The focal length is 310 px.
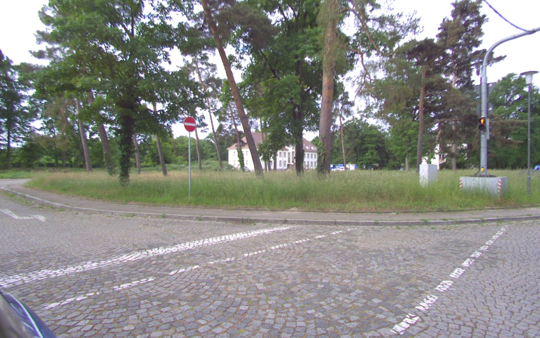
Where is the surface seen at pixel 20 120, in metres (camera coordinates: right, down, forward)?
(-54.85, -10.33, 68.78)

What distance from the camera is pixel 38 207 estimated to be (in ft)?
43.5

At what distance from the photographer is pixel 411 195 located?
10.8m

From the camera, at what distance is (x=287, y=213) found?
33.1ft

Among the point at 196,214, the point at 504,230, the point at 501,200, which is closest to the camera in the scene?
the point at 504,230

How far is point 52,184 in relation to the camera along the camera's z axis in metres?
20.2

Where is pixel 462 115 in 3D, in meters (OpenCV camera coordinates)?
(15.72, -4.24, 24.99)

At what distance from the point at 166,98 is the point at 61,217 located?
807 centimetres

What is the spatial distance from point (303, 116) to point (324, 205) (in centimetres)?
1676

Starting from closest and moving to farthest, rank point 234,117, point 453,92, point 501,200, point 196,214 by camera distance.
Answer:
point 196,214 < point 501,200 < point 453,92 < point 234,117

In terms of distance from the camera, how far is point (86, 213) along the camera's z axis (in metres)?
11.4

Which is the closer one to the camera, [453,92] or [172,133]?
[172,133]

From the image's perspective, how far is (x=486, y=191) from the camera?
458 inches

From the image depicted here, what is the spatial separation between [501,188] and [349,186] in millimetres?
5799

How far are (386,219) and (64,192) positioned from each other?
54.9ft

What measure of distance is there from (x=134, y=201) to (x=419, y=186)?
10884 mm

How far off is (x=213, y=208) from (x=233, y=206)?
0.72m

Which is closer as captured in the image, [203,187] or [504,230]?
[504,230]

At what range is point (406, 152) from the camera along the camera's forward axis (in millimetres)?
70964

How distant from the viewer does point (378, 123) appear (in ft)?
44.9

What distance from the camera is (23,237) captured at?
6882mm

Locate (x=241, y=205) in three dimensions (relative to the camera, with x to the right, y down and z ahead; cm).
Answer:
(-99, 124, 1083)

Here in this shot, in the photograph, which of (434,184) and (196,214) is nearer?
(196,214)
